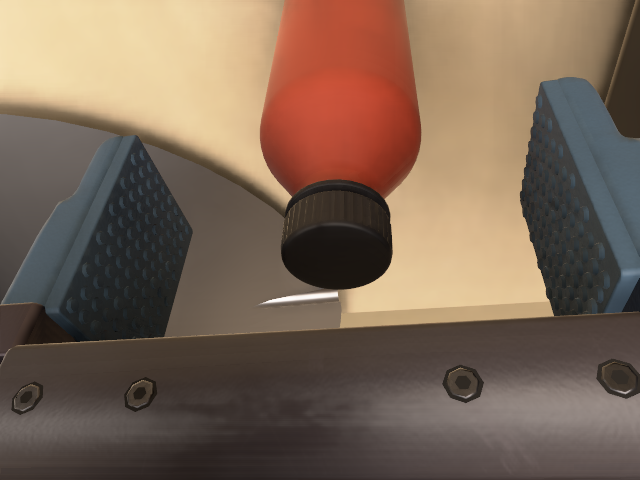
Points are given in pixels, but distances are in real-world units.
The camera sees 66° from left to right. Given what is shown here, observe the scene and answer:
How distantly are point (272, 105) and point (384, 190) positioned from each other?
0.121 feet

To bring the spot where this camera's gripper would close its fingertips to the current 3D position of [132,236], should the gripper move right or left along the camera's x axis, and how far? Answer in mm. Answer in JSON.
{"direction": "left", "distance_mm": 49}

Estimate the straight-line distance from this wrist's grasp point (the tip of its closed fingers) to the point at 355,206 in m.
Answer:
0.025

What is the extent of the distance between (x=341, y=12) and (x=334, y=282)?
79 millimetres

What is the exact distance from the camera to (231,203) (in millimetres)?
262

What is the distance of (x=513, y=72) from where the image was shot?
8.14 inches

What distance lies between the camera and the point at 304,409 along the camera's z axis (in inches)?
2.47

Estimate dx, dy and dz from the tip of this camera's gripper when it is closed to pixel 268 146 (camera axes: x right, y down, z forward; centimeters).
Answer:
(-1.8, -0.6, 0.4)

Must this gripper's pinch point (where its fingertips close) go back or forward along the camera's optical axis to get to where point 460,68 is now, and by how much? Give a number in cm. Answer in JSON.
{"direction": "forward", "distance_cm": 7.6}

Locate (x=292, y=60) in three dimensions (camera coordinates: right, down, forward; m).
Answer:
(-0.007, -0.049, 0.134)

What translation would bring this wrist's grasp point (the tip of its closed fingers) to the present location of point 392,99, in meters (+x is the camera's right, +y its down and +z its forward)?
(0.014, -0.017, -0.005)

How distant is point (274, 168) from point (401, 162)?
3.4 cm

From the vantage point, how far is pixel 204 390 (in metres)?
0.067

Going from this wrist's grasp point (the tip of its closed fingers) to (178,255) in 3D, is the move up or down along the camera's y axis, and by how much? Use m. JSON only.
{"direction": "down", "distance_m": 0.023}

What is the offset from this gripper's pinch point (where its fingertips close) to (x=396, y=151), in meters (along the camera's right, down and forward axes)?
(0.015, -0.004, -0.003)

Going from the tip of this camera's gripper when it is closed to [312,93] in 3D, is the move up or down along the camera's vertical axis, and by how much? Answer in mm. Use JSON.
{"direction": "up", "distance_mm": 17}

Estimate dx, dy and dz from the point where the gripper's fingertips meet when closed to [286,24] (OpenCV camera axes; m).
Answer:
(-0.015, -0.049, 0.026)

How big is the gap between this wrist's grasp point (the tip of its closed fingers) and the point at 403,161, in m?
0.018

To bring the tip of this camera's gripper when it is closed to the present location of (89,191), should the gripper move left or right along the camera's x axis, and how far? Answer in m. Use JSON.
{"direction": "left", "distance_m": 0.056}

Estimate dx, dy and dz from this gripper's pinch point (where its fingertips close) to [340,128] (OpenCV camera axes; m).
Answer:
(0.000, -0.008, -0.010)
